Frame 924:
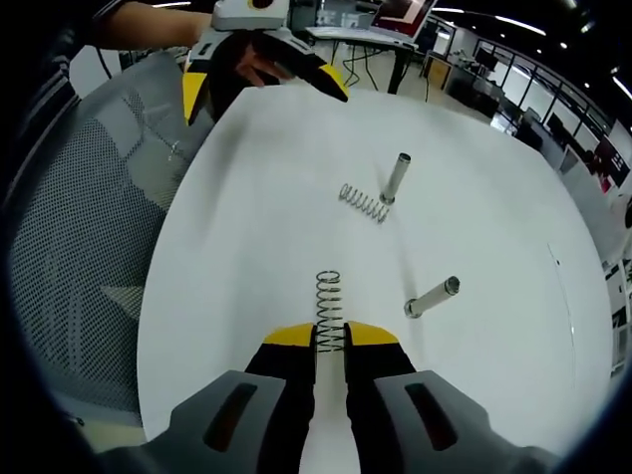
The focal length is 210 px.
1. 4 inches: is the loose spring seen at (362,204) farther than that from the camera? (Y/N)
Y
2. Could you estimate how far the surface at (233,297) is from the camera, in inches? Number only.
6.0
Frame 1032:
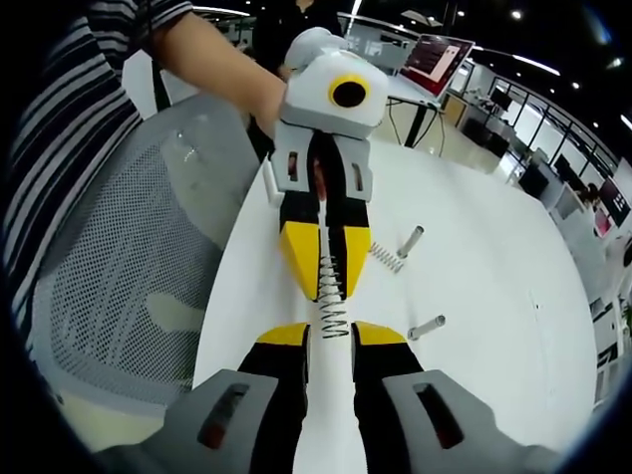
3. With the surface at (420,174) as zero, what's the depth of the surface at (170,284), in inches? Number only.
-9.7
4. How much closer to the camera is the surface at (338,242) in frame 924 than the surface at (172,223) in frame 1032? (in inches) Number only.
1.1
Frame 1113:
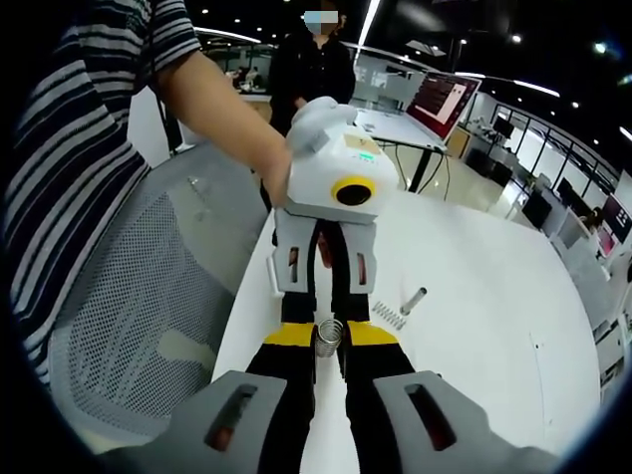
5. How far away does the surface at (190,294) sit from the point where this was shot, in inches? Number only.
8.9
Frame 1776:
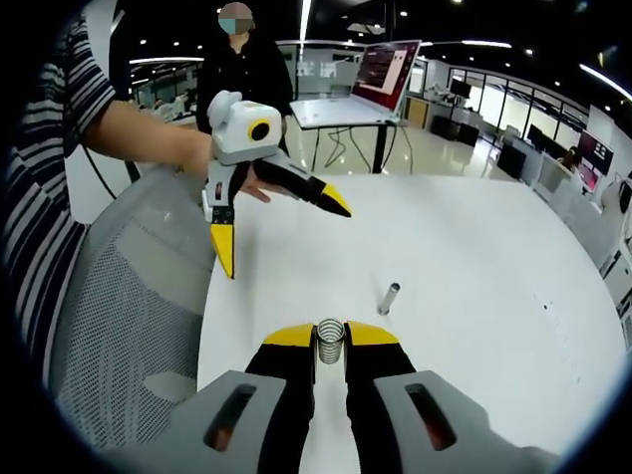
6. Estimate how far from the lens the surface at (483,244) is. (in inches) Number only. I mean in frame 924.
7.6
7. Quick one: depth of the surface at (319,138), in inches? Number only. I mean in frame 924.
10.7
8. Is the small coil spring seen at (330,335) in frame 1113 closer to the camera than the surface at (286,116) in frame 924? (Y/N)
Y
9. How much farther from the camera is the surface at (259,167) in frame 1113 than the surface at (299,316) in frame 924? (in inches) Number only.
2.0
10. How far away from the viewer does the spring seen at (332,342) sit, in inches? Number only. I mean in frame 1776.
4.3
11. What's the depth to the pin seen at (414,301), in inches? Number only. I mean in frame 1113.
10.0
